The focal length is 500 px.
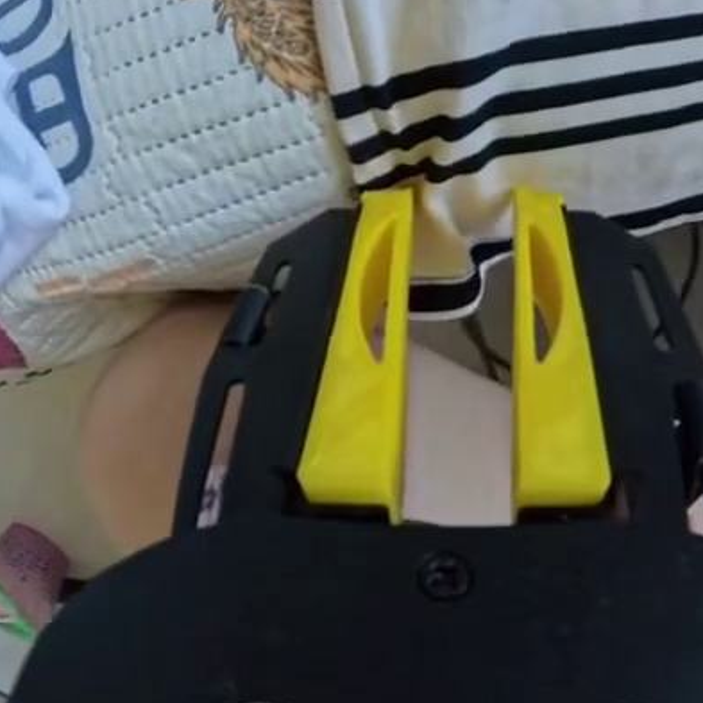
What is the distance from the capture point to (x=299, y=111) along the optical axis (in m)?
0.132

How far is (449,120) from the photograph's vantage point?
0.130 metres

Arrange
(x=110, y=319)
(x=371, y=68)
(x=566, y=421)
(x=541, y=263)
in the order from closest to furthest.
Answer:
1. (x=566, y=421)
2. (x=541, y=263)
3. (x=371, y=68)
4. (x=110, y=319)

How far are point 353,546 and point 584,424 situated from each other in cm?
3.7

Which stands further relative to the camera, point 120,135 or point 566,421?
point 120,135

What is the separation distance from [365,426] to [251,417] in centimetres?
1.8

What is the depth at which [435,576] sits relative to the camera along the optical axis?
0.060 metres

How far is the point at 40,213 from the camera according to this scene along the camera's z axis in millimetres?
147

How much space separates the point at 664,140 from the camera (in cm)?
13.8

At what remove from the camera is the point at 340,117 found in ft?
0.426

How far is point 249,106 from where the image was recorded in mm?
132

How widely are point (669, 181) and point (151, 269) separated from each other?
19.2cm

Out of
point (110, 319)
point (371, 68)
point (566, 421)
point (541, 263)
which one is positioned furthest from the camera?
point (110, 319)

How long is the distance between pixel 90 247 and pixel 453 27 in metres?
0.138

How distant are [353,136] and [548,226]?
6.5 centimetres

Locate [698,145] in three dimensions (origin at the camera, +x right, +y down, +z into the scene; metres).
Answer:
(0.124, -0.067, 0.139)

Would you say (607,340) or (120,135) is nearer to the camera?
(607,340)

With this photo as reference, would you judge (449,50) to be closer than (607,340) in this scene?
No

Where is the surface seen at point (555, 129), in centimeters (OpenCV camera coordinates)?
(6.2, -6.6, 13.5)

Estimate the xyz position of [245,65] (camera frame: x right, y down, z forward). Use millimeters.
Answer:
(-33, -77, 126)

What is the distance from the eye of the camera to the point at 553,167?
145 millimetres

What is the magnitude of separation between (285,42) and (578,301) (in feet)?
0.344

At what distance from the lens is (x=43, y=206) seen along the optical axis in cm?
14.6
